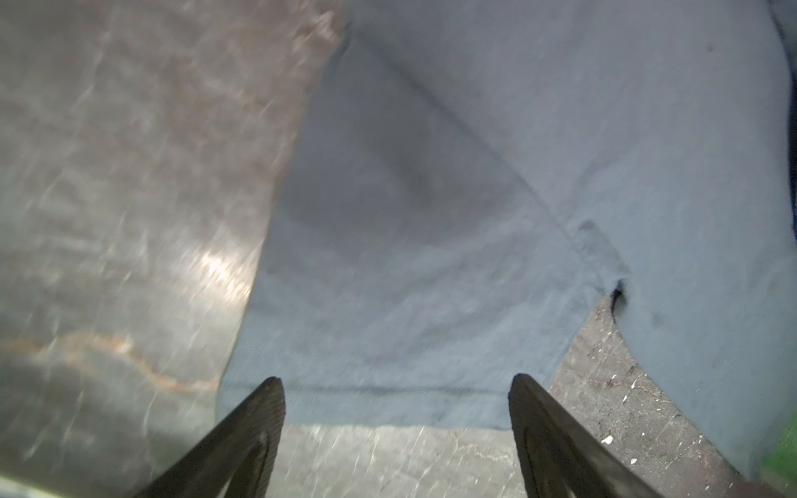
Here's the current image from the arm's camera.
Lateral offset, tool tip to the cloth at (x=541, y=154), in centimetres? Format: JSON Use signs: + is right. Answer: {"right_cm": 9}
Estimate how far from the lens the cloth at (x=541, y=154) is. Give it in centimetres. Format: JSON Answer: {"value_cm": 17}
